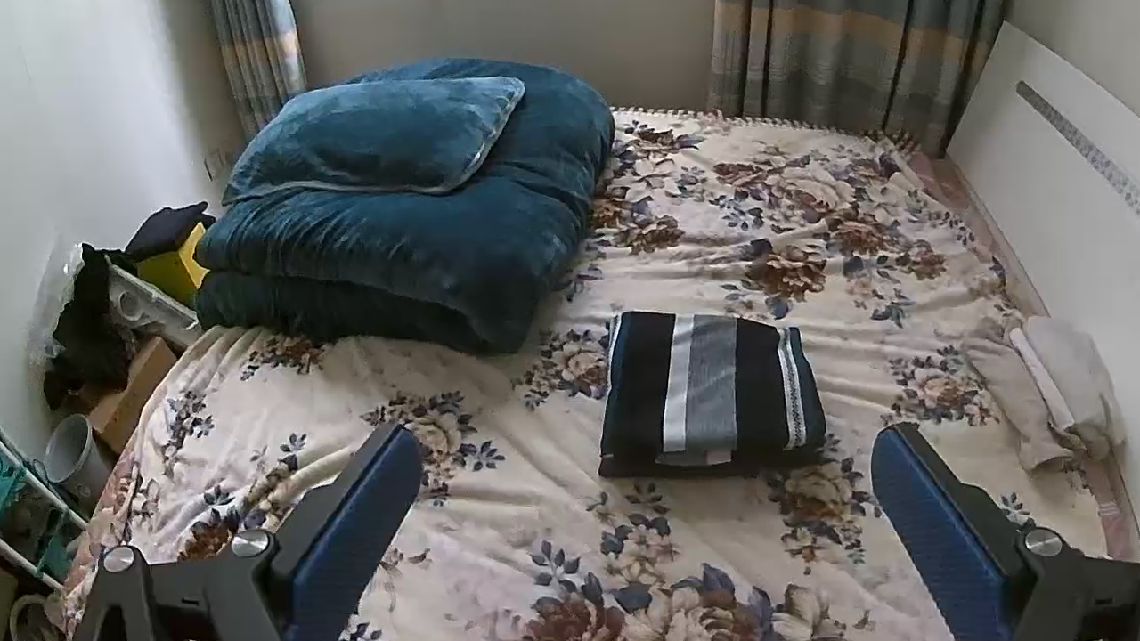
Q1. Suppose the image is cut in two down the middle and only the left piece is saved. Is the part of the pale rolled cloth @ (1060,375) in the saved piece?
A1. no

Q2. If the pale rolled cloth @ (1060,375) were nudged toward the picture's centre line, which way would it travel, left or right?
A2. left

